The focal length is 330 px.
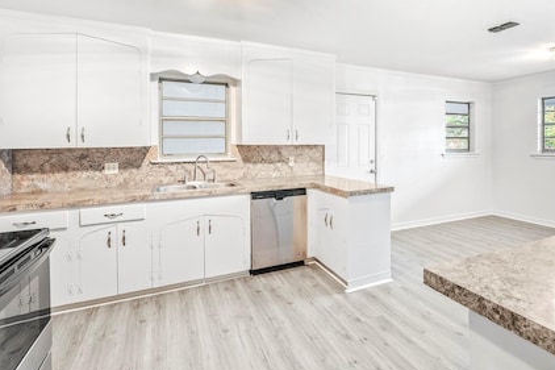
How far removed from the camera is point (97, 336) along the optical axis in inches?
102

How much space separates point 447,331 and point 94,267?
283 centimetres

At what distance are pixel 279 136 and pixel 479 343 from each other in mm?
3098

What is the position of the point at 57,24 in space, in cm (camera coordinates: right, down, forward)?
(-189, -141, 294)

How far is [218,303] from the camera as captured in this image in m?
2.97

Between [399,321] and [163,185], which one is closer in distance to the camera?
[399,321]

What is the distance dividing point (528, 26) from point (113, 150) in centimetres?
427

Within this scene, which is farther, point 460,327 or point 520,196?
point 520,196

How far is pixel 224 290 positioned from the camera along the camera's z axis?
321 cm

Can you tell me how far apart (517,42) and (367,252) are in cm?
284

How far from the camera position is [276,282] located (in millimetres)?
3321

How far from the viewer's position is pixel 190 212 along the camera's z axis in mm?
3205

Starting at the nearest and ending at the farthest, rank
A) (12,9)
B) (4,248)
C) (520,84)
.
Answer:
(4,248)
(12,9)
(520,84)

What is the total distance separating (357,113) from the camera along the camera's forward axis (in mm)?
4591

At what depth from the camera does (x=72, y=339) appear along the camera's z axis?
8.47 ft

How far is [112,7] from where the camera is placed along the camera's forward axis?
2691 mm

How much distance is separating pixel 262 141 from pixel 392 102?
2360mm

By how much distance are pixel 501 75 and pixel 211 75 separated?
4.61 meters

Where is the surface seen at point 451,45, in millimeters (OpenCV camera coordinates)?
(2008, -1607, 3383)

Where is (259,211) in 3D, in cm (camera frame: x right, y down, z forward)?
(-16, 25, 344)

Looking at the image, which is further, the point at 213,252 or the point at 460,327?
the point at 213,252

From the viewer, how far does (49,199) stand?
2891 millimetres

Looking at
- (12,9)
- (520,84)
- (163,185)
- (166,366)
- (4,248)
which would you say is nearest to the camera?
(4,248)
